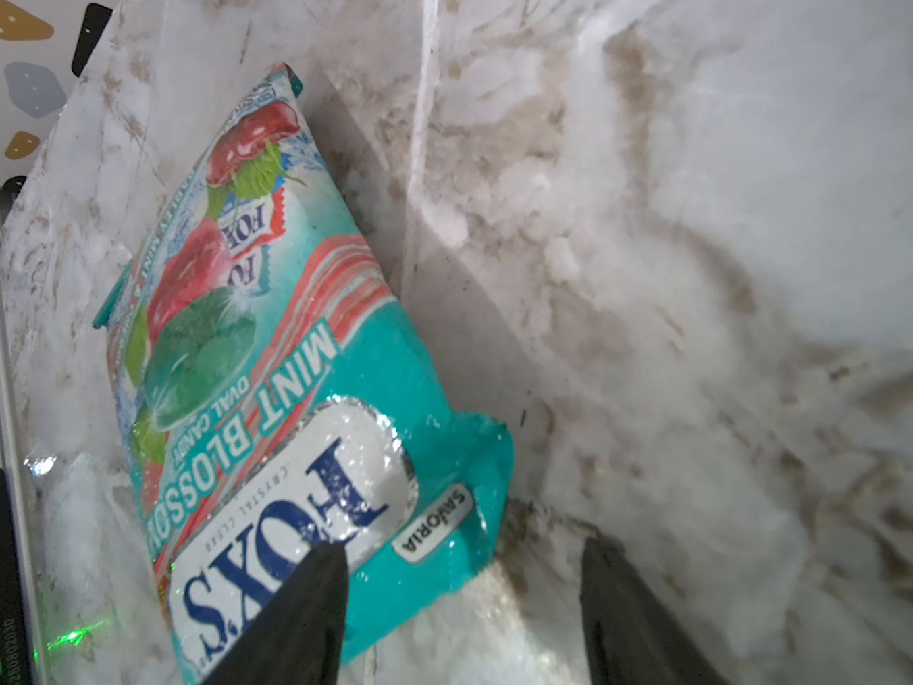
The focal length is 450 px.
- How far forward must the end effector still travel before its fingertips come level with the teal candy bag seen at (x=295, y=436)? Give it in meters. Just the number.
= 0.022
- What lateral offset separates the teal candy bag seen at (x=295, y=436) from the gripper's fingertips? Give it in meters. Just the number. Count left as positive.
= 0.042
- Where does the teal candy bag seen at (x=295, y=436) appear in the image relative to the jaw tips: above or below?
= above
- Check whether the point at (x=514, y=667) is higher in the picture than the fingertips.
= no
